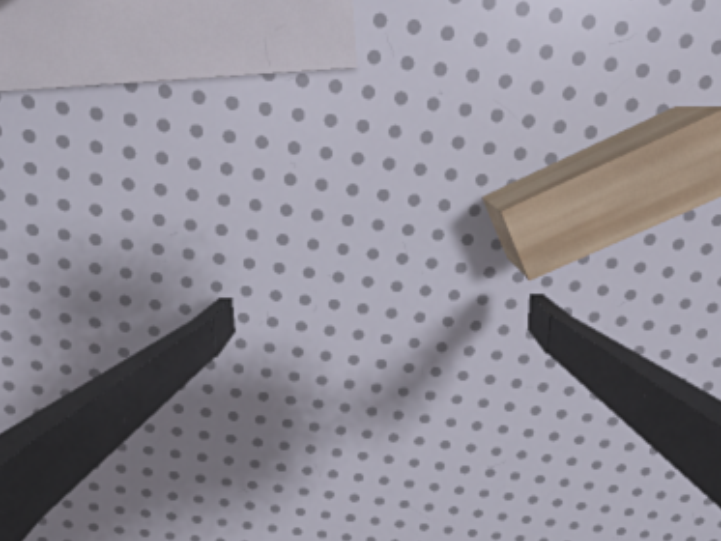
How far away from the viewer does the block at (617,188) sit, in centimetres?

15.5 cm.

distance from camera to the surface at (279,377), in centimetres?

20.9 cm or so.

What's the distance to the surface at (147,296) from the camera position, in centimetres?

Estimated at 19.7 cm.

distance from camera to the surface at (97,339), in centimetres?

Around 20.4 cm.

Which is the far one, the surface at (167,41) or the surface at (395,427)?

The surface at (395,427) is the more distant one.

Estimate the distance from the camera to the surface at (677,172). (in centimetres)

It's 15.3 cm away.

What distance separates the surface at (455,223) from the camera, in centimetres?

The surface at (455,223) sits about 18.7 cm away.

